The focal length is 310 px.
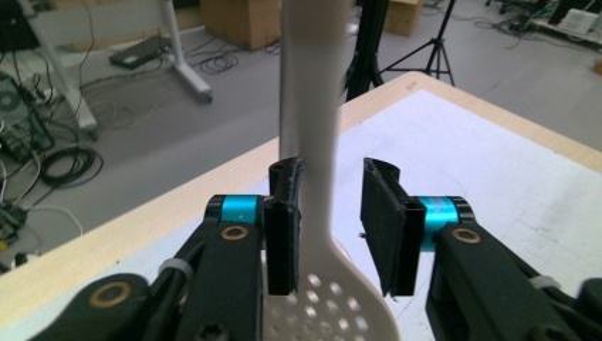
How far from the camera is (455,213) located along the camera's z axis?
7.9 centimetres

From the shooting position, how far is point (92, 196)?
1201 millimetres

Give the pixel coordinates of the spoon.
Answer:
[313,176]

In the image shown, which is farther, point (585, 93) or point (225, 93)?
point (585, 93)

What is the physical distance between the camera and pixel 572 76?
226.4 centimetres

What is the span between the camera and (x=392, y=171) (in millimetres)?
98

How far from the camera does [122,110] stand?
5.273 ft

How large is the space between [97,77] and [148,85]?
32.7cm

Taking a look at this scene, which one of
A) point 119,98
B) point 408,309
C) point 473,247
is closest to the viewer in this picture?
point 473,247

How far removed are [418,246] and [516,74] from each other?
2.726 m

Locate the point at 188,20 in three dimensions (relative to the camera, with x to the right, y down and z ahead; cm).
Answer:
(-87.7, -116.1, 237.5)

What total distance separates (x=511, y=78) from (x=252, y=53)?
1849 millimetres

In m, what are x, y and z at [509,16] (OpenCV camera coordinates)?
(2.137, -1.586, 3.144)

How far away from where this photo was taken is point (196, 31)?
7.831 feet

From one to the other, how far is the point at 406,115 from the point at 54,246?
119.6 cm

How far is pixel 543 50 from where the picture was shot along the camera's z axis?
259.5 centimetres

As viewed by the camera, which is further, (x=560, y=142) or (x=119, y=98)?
(x=119, y=98)

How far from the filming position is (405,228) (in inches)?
2.97
